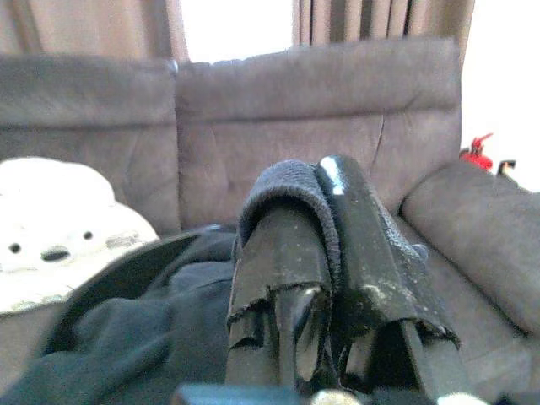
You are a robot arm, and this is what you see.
Question: Between the spot at pixel (x=235, y=36) and the spot at pixel (x=209, y=212), which is nearer the lens?
Answer: spot at pixel (x=209, y=212)

Question: Let me know the depth of the spot at pixel (x=131, y=72). Measure in inches.
Answer: 38.6

Question: How far away does the spot at pixel (x=65, y=291) sit from the point where this was shot, in inches?
Answer: 26.7

